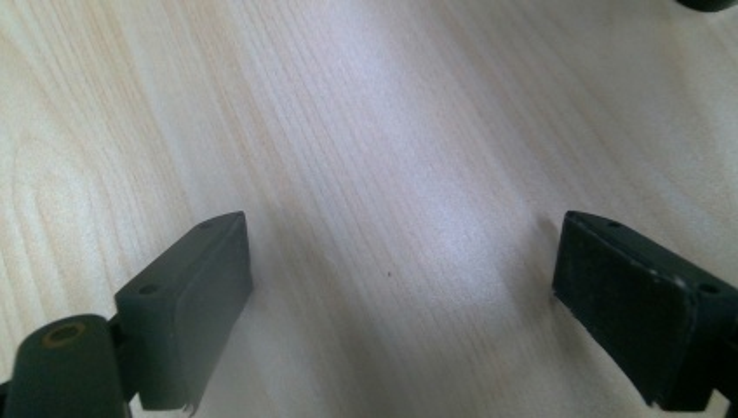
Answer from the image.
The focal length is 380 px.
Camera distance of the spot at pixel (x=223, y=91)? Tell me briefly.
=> Depth: 11.1cm.
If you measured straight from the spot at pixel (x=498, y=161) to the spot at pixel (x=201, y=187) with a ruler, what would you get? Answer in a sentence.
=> I'd say 8.4cm.
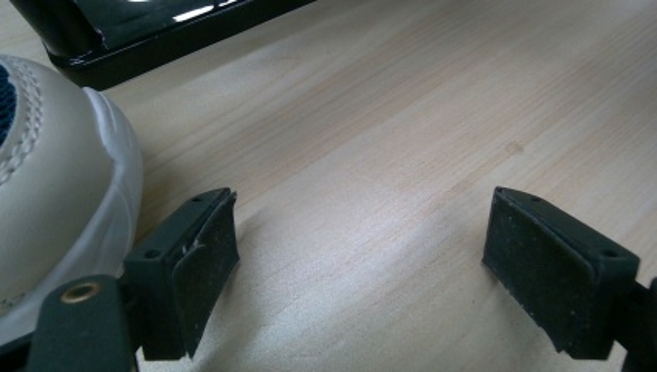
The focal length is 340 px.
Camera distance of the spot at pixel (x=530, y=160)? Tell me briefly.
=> Depth: 11.8cm.
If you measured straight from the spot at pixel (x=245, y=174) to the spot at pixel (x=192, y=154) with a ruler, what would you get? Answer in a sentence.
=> I'd say 2.2cm.
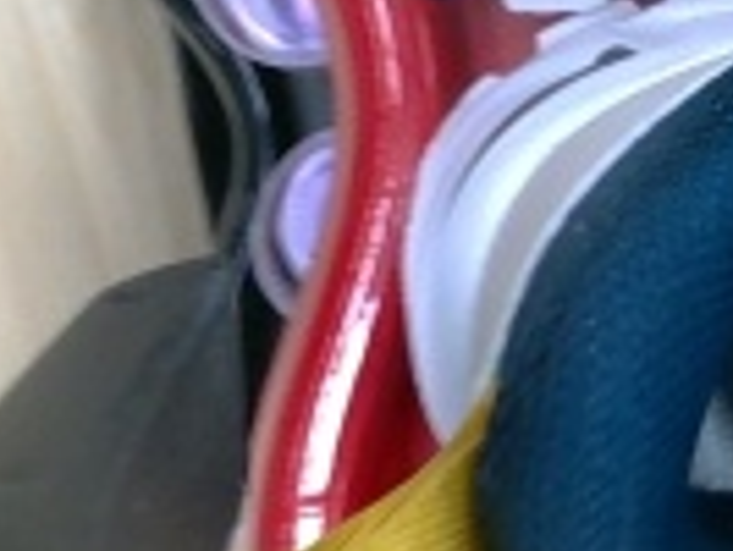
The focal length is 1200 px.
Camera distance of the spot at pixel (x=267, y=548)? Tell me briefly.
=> Depth: 17.4cm.
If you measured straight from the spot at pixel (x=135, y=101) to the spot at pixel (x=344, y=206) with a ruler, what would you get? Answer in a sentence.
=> I'd say 31.6cm.
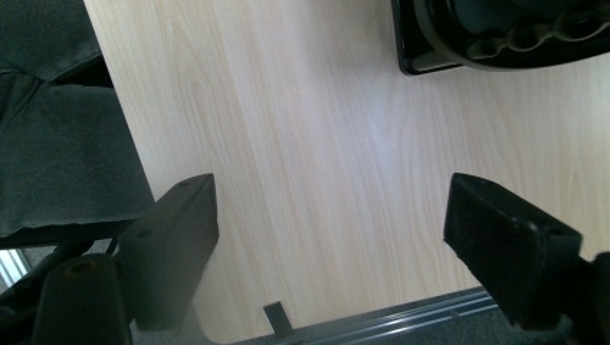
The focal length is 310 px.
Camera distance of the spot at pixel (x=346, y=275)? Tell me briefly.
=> Depth: 34.3cm.
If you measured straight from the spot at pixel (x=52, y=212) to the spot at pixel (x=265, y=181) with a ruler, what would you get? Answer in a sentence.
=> I'd say 29.7cm.
